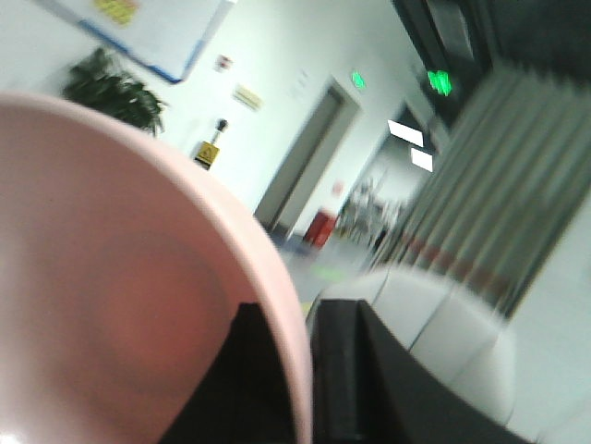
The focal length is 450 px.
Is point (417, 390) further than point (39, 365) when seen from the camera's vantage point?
No

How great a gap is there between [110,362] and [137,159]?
7.6 centimetres

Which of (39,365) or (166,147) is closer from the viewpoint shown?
(166,147)

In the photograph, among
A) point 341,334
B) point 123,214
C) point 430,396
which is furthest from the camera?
point 123,214

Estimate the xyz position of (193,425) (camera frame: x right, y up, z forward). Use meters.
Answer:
(-0.016, -0.034, 0.074)

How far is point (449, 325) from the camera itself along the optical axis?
108.8 cm

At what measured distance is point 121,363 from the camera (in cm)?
15.3

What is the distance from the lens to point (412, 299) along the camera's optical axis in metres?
1.146

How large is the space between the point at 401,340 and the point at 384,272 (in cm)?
17.1

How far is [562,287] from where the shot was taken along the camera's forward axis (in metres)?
2.579

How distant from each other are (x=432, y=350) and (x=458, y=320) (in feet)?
0.307

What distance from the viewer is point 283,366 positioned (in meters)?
0.085

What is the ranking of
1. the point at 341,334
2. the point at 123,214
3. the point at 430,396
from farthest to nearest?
the point at 123,214 → the point at 341,334 → the point at 430,396

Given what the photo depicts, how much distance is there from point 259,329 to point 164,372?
0.069 meters

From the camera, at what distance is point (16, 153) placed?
11.7 cm

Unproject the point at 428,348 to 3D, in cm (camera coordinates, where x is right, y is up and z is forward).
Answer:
(32.2, -32.5, 108.3)

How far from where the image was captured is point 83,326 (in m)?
0.152

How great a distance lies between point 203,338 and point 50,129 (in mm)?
77

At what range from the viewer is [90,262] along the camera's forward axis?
0.493 feet

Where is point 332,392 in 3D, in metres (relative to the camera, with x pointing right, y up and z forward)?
(0.007, -0.033, 0.084)

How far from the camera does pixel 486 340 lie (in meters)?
1.029

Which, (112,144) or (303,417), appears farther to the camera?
(112,144)
